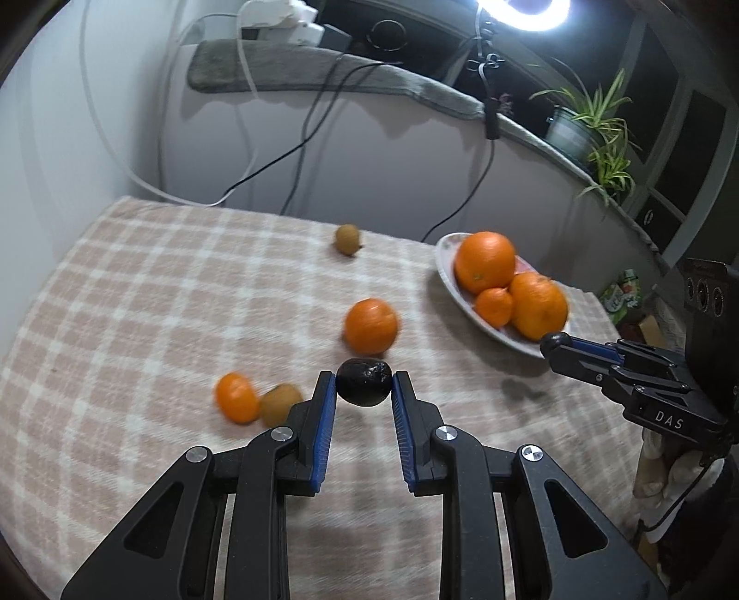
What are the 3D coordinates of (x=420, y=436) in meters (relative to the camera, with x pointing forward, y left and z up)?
(0.079, -0.017, -0.039)

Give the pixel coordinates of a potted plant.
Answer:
(596, 125)

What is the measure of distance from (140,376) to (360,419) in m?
0.144

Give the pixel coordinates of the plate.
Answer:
(444, 263)

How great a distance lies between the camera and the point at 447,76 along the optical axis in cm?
36.2

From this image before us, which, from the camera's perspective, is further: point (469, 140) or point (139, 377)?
point (469, 140)

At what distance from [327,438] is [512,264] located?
249 millimetres

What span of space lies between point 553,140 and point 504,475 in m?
0.689

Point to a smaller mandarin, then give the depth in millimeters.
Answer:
(237, 398), 137 millimeters

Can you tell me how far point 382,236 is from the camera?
1.061 feet

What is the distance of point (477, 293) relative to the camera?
267 mm

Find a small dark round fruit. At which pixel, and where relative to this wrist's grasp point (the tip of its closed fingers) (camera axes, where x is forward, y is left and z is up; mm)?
(364,382), offset (-17, 0, 4)

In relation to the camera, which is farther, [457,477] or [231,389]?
[231,389]

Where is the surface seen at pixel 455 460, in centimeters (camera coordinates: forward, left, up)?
(6.7, -2.5, -4.2)

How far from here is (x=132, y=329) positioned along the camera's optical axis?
5.92 inches

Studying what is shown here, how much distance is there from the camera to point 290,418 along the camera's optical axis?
8.9 centimetres

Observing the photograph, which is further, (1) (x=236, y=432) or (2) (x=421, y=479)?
(1) (x=236, y=432)

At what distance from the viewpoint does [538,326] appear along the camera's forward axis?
22.8cm

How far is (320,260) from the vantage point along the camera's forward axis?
0.257 m

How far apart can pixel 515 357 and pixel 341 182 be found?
35.1 cm

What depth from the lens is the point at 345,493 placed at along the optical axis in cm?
13.1
